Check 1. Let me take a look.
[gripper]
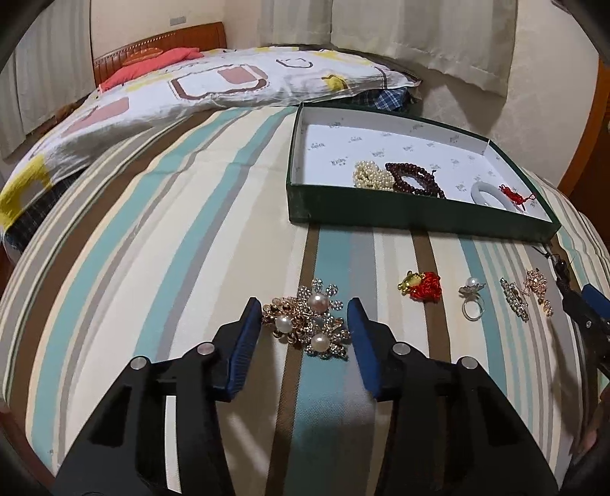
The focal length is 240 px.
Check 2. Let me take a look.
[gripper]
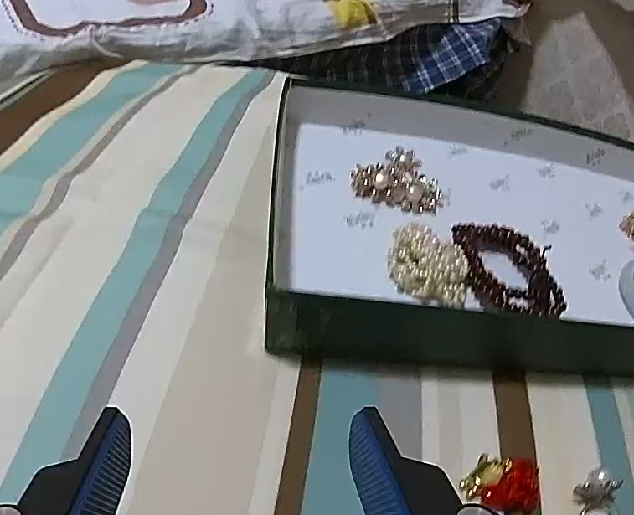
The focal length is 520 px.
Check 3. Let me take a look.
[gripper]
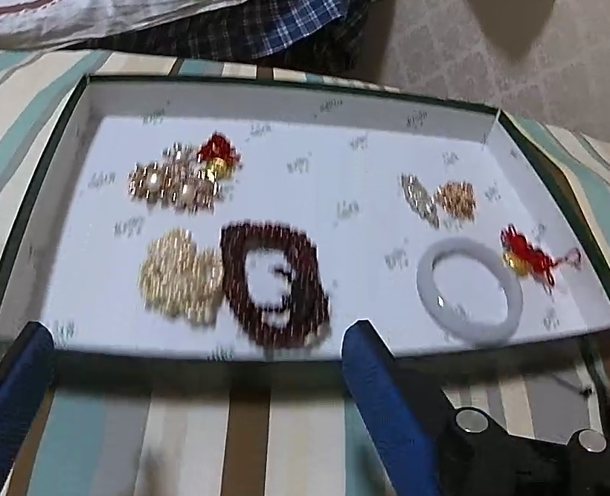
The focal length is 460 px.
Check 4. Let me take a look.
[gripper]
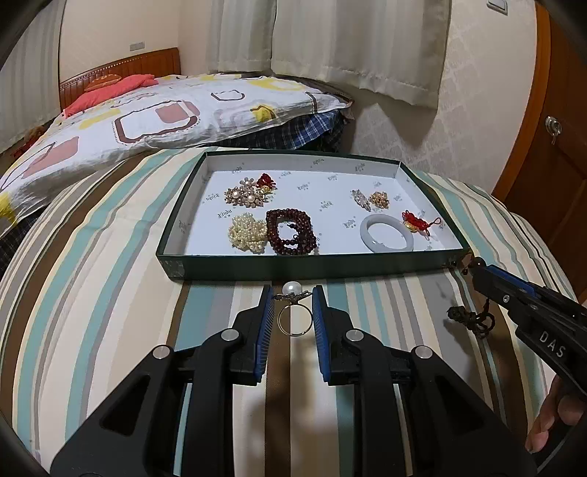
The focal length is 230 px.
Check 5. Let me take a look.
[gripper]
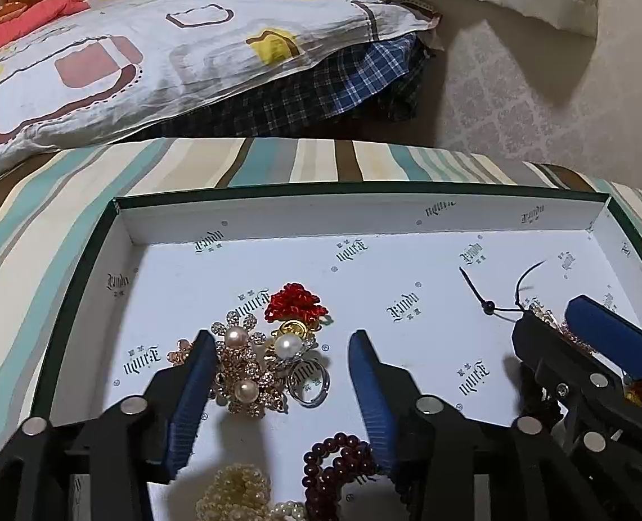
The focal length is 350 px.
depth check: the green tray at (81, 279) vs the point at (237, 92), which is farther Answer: The point at (237, 92)
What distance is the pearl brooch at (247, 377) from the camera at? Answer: Around 12.7 cm
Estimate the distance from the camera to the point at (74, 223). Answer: Around 19.3 cm
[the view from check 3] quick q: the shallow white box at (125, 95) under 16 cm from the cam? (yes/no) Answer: No
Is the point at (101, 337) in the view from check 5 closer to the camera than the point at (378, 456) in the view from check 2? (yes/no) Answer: No
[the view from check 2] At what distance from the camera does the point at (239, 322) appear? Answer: Around 21.2 cm
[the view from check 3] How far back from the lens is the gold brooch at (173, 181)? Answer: Around 25.4 cm
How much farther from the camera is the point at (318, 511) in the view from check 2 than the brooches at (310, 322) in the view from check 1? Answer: 3.0 cm
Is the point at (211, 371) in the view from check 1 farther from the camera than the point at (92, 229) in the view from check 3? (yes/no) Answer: No
